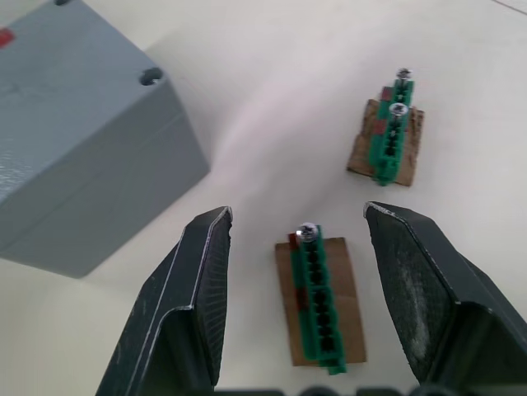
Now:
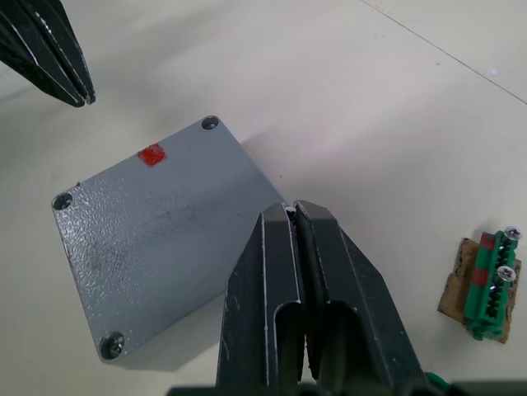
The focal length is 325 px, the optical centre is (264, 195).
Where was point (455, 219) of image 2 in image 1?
[358, 85]
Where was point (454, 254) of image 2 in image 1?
[358, 116]
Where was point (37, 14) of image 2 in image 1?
out of view
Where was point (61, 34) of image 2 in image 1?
out of view
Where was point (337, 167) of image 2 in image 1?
[237, 58]
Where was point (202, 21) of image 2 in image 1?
out of view
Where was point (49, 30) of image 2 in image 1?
out of view
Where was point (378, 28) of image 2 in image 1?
out of view
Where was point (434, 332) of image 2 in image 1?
[344, 188]
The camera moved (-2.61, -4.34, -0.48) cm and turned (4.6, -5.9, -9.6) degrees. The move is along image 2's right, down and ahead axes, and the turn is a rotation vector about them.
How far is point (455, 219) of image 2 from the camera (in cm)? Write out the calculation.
Same point in image 1: (358, 85)
Lens distortion: small
Without the rotation = (358, 85) rotated by (-4.6, 5.9, 9.6) degrees = (408, 130)
Parallax in y = 130 − 219 = -89 px
Pixels from centre = 130 − 195 = -65 px
Depth = (focal length × move down − pixels from centre × move ahead) ÷ parallax = (325 × (-4.34) − (-65) × (-0.48)) ÷ (-89) = (-1410.5 − 31.2) ÷ (-89) = -1441.7 ÷ (-89) = 16.2 cm
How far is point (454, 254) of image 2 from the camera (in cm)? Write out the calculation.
Same point in image 1: (358, 116)
Lens distortion: small
Without the rotation = (358, 116) rotated by (-4.6, 5.9, 9.6) degrees = (404, 161)
Parallax in y = 161 − 254 = -93 px
Pixels from centre = 161 − 195 = -34 px
Depth = (focal length × move down − pixels from centre × move ahead) ÷ parallax = (325 × (-4.34) − (-34) × (-0.48)) ÷ (-93) = (-1410.5 − 16.32) ÷ (-93) = -1426.82 ÷ (-93) = 15.3 cm
